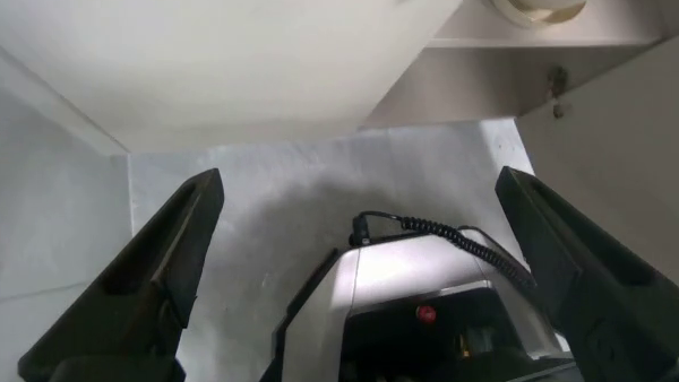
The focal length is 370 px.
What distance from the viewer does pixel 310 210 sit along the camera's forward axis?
2.631 ft

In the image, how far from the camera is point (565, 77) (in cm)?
69.7

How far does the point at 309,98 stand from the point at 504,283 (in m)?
0.429

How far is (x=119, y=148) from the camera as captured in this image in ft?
1.939

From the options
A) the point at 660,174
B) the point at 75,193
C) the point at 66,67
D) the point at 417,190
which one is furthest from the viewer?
the point at 417,190

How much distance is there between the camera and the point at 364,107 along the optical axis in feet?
1.955

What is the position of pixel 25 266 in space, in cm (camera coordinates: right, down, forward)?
(-33.2, 7.9, 38.1)

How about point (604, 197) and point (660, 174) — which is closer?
point (660, 174)

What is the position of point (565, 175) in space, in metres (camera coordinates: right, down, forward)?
(0.456, -0.031, 0.753)

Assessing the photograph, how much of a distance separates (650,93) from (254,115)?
60.4 cm

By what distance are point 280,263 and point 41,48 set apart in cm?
55.4

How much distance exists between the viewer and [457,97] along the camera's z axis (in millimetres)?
776

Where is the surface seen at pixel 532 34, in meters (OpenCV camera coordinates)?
(0.247, -0.201, 0.479)

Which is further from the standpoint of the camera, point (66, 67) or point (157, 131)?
point (157, 131)

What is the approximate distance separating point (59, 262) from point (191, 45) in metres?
0.322

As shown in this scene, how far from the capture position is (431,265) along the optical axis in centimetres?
58.1

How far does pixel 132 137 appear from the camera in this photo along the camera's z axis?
1.780ft

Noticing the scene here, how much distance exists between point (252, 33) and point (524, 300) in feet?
1.886

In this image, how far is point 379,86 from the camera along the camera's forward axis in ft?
1.696

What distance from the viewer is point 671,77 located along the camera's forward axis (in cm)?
54.1

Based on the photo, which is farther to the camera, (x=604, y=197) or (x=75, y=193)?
(x=604, y=197)

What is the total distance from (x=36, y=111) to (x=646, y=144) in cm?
85.4

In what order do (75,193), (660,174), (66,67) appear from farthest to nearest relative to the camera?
(660,174) → (75,193) → (66,67)
